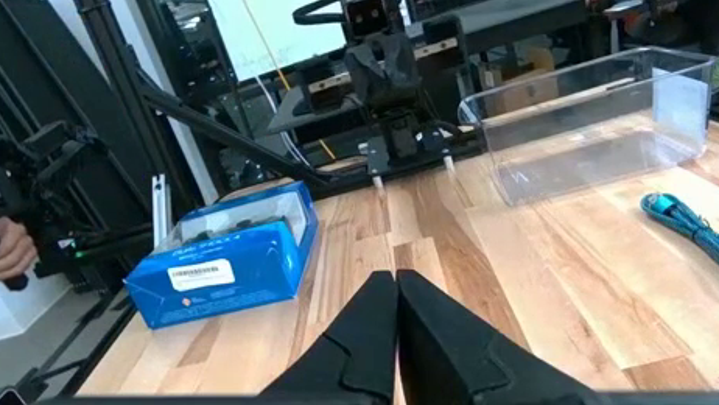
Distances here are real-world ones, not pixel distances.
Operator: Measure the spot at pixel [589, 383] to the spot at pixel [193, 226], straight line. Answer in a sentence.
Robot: The spot at pixel [193, 226] lies at a distance from the spot at pixel [589, 383] of about 1.6 feet.
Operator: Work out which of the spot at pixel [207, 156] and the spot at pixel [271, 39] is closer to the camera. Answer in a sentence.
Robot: For the spot at pixel [207, 156] versus the spot at pixel [271, 39], closer to the camera is the spot at pixel [271, 39].
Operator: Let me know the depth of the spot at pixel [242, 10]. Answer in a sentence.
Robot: The image puts the spot at pixel [242, 10] at a depth of 9.7 feet.
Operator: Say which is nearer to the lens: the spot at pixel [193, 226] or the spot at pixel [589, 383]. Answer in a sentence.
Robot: Of the two, the spot at pixel [193, 226] and the spot at pixel [589, 383], the one nearest the camera is the spot at pixel [589, 383].
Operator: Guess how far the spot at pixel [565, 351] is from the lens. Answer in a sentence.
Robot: The spot at pixel [565, 351] sits 1.1 feet from the camera.
